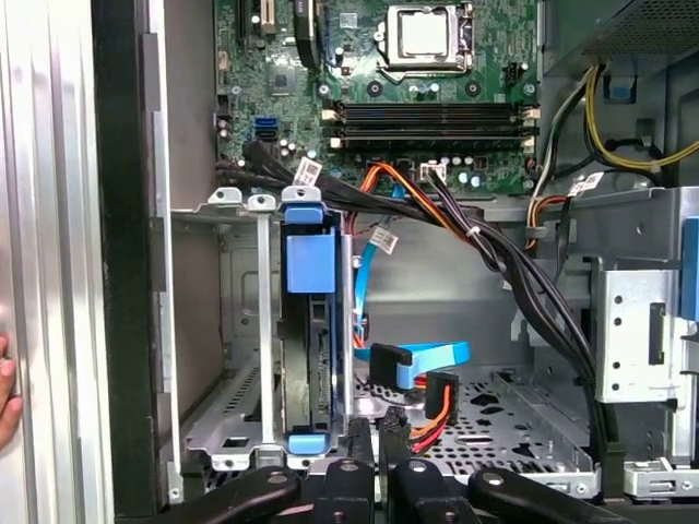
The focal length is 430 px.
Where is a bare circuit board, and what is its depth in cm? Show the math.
Pixel: (418, 87)
Edges: (218, 98), (536, 98)
Span in pixels = 536 − 218 = 318 px
Physical span ≈ 24.0 cm
Depth = focal length × physical span ÷ span in pixels = 430 × 24.0 ÷ 318 = 32.5 cm
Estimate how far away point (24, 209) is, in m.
0.351
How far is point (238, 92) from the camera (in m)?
0.324
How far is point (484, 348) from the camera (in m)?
0.359
